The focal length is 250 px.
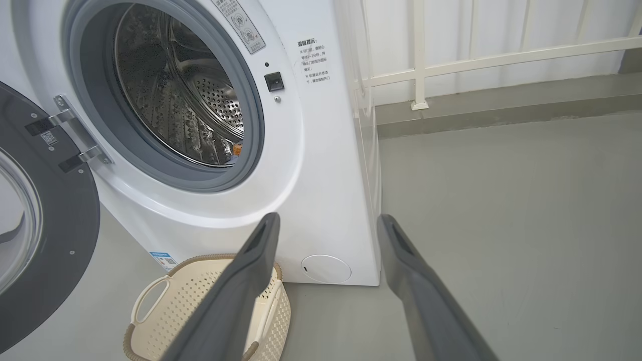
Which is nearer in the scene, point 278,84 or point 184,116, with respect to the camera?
point 278,84

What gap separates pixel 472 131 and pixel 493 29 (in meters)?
0.387

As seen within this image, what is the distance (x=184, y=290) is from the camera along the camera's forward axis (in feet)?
1.787

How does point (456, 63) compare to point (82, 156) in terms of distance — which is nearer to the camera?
point (82, 156)

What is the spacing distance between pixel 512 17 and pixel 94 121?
4.238ft

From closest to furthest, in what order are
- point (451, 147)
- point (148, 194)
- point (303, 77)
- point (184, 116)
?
point (303, 77) < point (148, 194) < point (184, 116) < point (451, 147)

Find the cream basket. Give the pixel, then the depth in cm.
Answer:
[175, 306], 52.5 cm

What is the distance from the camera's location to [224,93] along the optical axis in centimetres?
66.4

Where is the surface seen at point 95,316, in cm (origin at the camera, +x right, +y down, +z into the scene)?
(-60.7, 36.4, 62.9)

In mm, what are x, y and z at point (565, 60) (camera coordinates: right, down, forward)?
(995, -493, 955)

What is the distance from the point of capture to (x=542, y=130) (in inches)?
34.28

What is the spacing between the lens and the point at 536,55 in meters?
0.908

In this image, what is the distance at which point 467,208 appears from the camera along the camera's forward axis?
64.7 cm

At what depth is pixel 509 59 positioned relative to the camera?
0.935 meters

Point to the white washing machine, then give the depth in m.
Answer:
(325, 165), 0.361 m

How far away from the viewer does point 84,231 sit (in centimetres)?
42.3

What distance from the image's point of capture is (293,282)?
1.898ft

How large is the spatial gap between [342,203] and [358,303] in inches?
9.53

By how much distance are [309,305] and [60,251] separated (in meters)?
0.460

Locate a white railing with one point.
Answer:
[451, 65]
